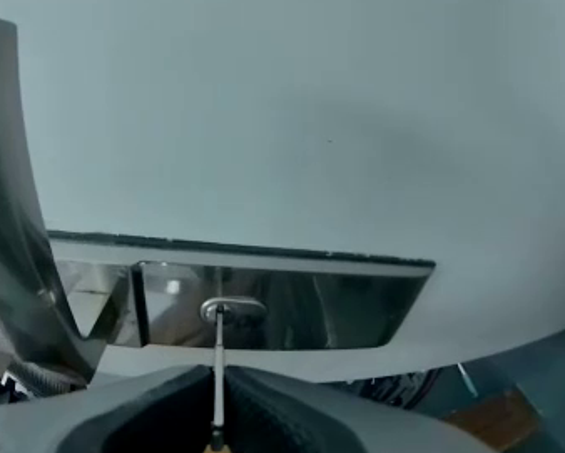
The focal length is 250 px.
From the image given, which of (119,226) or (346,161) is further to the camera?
(346,161)

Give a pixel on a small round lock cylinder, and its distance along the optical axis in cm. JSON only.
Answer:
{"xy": [231, 310], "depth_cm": 13.3}

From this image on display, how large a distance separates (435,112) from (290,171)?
0.09m

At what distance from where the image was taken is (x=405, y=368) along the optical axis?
0.21 meters

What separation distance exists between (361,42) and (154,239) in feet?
0.46

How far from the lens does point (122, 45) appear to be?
80 millimetres

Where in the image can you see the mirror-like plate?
(318,300)

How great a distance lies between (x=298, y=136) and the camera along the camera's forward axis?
0.383ft

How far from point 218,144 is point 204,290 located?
0.07m

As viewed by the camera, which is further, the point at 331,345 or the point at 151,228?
the point at 331,345

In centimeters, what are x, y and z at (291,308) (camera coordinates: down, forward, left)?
(4.7, 14.2, -0.6)

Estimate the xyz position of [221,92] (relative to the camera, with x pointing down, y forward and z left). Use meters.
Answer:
(-0.058, 0.100, 0.024)

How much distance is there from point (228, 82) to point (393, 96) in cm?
8.2

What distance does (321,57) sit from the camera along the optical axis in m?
0.11

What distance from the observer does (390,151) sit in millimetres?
132

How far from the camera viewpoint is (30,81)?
0.07 meters

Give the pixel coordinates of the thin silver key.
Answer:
(218, 376)

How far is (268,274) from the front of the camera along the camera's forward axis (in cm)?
13.0

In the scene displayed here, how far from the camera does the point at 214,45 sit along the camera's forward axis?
0.302ft

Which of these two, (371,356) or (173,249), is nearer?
(173,249)
